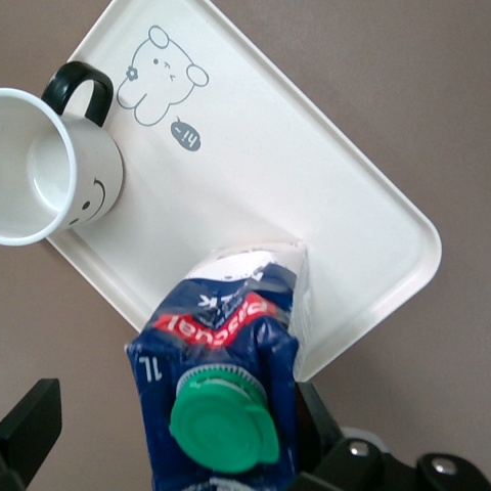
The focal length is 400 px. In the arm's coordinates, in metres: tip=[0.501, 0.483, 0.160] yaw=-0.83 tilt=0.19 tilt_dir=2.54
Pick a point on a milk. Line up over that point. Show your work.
Milk: at (219, 348)
Spot straight below the gripper: (180, 391)
Offset right in the picture ≈ 0.019 m
Offset up in the picture ≈ 0.029 m
Picture right, in the arm's axes = (cos(yaw), sin(yaw)) = (cos(-0.83), sin(-0.83)) = (0.675, -0.738)
Picture up, in the arm's axes = (-sin(yaw), cos(yaw)) = (0.738, 0.675)
Move = offset right × picture right + offset up × picture up = 0.019 × (0.675, -0.738) + 0.029 × (0.738, 0.675) = (0.034, 0.006) m
New position = tip + move = (0.501, 0.483) + (0.034, 0.006) = (0.535, 0.489) m
Distance to move = √(0.034² + 0.006²) = 0.035 m
Lined up already (within 0.02 m)? 0.035 ≥ 0.02, so no
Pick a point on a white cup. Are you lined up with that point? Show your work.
White cup: at (30, 169)
Spot straight below the gripper: (180, 391)
Offset right in the picture ≈ -0.161 m
Offset up in the picture ≈ 0.098 m
Picture right, in the arm's axes = (cos(yaw), sin(yaw)) = (cos(-0.83), sin(-0.83)) = (0.675, -0.738)
Picture up, in the arm's axes = (-sin(yaw), cos(yaw)) = (0.738, 0.675)
Move = offset right × picture right + offset up × picture up = -0.161 × (0.675, -0.738) + 0.098 × (0.738, 0.675) = (-0.036, 0.185) m
New position = tip + move = (0.501, 0.483) + (-0.036, 0.185) = (0.465, 0.668) m
Distance to move = √((-0.036)² + 0.185²) = 0.188 m
Lined up (within 0.02 m)? 0.188 ≥ 0.02, so no
